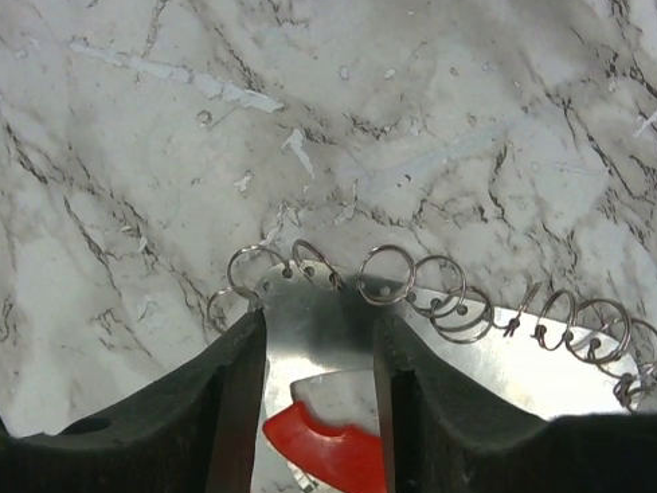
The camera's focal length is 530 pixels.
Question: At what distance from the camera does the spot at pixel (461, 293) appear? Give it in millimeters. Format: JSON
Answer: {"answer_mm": 200}

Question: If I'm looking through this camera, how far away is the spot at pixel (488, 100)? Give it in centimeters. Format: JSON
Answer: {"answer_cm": 19.4}

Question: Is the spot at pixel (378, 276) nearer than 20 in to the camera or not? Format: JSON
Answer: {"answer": true}

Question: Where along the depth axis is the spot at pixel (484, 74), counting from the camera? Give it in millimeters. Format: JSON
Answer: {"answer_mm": 194}

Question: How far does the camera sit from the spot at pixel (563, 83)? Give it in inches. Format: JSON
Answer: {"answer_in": 7.5}

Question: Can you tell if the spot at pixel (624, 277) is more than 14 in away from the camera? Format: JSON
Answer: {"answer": false}

